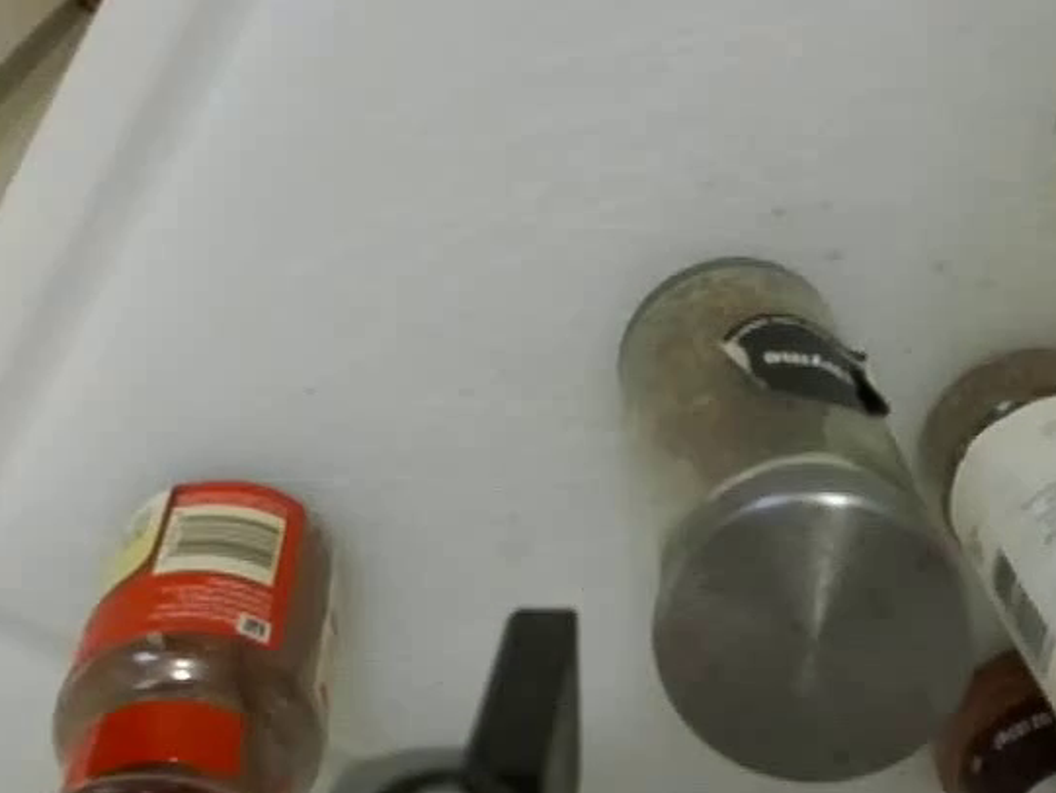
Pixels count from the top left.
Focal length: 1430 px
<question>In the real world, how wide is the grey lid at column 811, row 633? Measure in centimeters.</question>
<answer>4.2 centimeters.</answer>
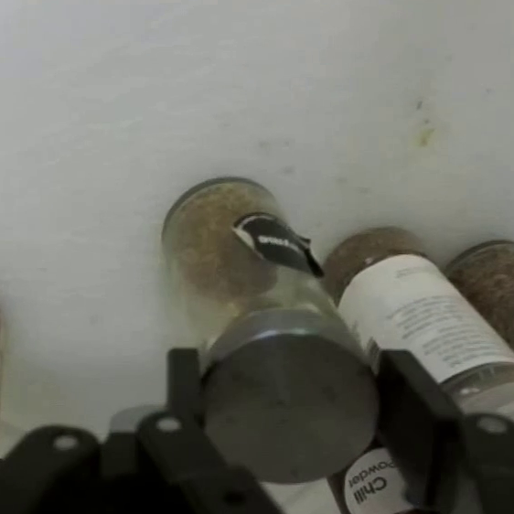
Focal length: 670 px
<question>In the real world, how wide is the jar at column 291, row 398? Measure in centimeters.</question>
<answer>3.6 centimeters.</answer>
